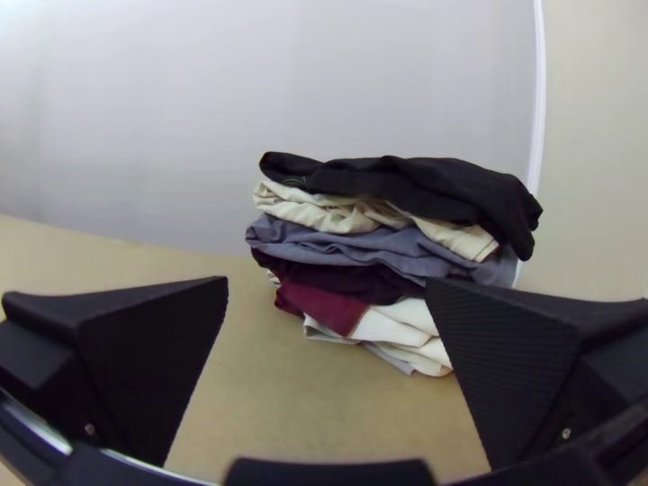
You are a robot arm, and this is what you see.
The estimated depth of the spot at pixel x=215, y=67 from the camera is 538 mm.
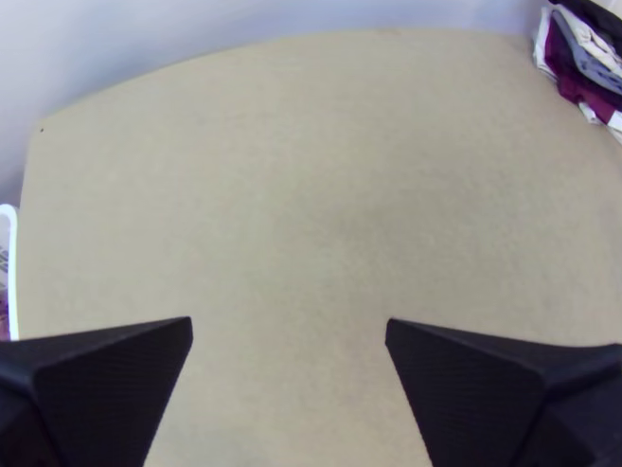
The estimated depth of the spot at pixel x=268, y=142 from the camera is 355 mm.
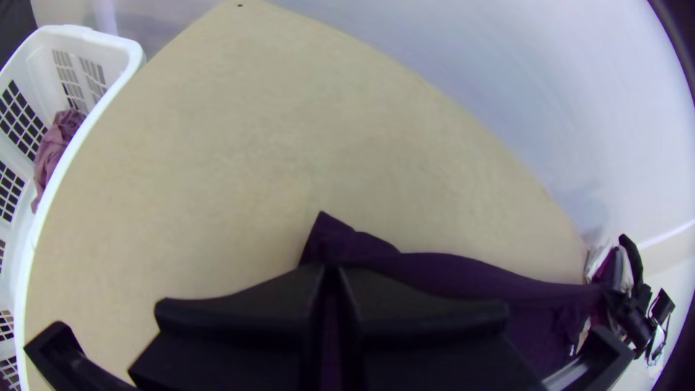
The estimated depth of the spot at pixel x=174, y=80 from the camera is 166 mm.
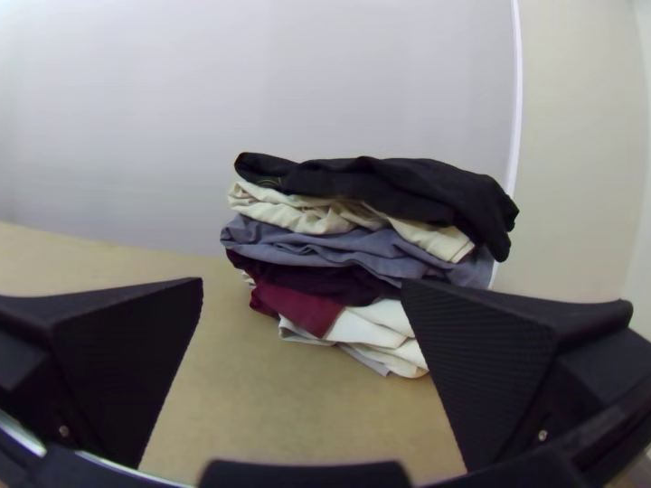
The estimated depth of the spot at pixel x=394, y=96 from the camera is 590 mm.
